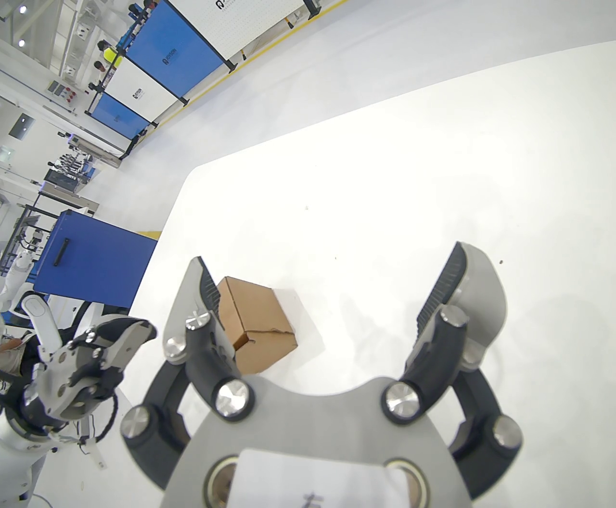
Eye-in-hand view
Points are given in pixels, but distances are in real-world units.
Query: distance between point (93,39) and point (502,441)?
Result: About 6088 millimeters, straight-line.
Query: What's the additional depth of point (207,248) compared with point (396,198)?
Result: It's 203 millimeters deeper.
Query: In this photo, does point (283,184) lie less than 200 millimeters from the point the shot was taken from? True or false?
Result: false
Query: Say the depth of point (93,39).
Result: It's 3357 millimeters away.
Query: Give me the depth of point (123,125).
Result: Roughly 4409 millimeters from the viewpoint.
